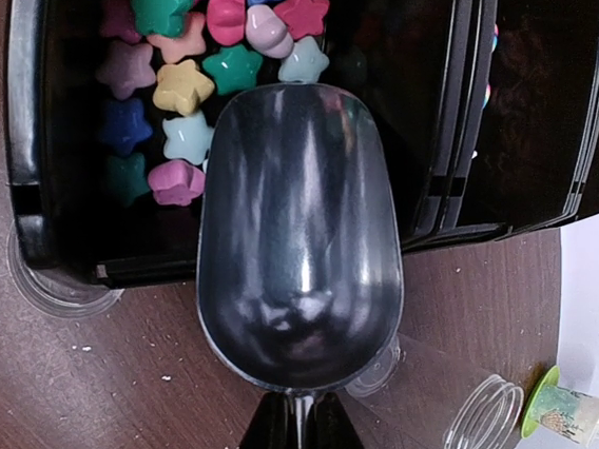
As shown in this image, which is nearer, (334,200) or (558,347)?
(334,200)

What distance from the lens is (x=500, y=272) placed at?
364mm

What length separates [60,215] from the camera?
0.237 feet

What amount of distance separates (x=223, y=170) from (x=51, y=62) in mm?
63

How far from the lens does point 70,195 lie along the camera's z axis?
0.080 meters

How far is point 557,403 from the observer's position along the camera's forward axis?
1.525 ft

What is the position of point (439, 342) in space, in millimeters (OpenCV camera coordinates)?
(135, 114, 317)

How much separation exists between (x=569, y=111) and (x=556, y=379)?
2.091 ft

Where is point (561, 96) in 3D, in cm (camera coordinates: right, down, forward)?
(15.0, -7.2, 15.8)

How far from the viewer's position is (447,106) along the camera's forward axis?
0.327ft

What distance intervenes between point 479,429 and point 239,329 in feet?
0.567

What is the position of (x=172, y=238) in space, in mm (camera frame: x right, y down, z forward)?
(-45, 5, 121)

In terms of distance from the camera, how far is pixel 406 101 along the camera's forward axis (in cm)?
11.1

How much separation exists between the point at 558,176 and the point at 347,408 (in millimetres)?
231

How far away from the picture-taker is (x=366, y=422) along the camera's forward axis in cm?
28.0

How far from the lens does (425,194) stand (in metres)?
0.112

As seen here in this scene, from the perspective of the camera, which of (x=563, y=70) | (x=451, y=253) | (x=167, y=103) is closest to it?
(x=167, y=103)

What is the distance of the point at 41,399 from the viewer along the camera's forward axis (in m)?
0.151

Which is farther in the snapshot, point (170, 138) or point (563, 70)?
point (563, 70)

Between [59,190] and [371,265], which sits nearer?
[59,190]

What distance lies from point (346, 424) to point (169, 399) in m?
0.160

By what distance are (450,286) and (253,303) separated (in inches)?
10.42

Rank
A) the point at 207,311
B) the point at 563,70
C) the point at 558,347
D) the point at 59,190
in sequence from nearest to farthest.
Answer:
the point at 59,190, the point at 207,311, the point at 563,70, the point at 558,347
